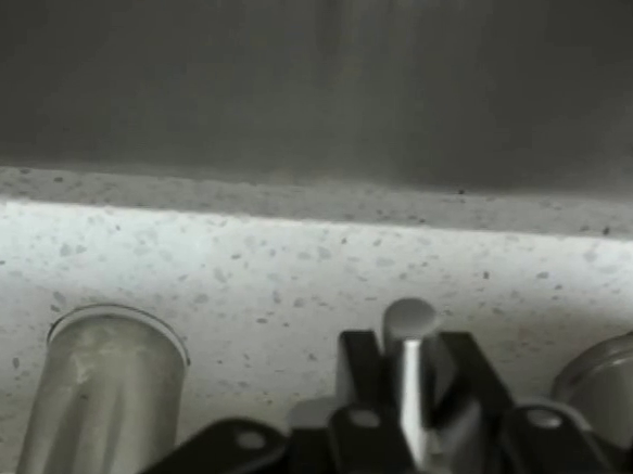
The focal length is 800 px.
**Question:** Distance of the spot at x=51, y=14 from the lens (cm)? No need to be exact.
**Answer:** 31 cm

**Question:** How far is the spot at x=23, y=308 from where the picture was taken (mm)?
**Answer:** 239 mm

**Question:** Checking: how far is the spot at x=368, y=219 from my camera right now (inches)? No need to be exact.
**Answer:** 9 in

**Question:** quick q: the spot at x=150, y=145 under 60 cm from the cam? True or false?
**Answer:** true

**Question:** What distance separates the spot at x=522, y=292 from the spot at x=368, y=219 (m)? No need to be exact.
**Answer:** 0.05 m

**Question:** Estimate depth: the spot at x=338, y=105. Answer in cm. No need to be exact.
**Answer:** 28 cm

